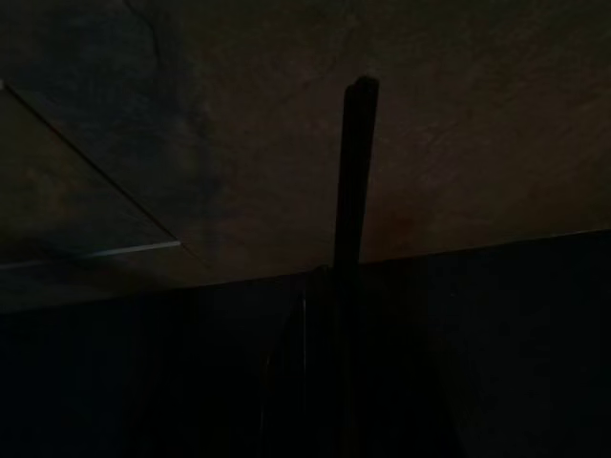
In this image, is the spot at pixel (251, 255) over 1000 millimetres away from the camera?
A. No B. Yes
A
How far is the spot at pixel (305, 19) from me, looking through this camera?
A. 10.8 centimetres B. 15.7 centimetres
B
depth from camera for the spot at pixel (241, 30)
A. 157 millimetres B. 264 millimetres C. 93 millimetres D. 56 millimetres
A
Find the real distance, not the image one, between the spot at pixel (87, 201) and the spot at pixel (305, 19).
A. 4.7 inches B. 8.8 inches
B
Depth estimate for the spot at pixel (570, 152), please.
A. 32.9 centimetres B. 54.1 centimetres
A
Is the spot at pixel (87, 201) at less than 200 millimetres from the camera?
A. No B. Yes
A
